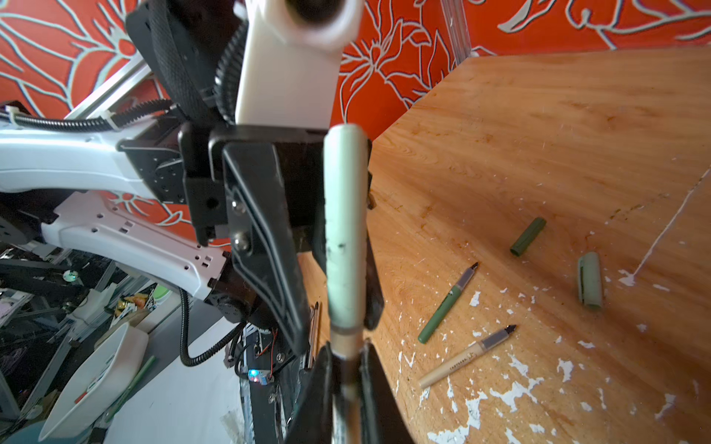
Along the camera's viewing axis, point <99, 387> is 54.6 centimetres out.
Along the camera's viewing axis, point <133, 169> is 20.9 centimetres out.
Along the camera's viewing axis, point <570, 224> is 30.8 centimetres out.
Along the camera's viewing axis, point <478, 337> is 28.6 centimetres out.
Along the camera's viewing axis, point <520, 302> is 28.5 centimetres out.
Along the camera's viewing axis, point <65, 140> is 21.1 centimetres out.
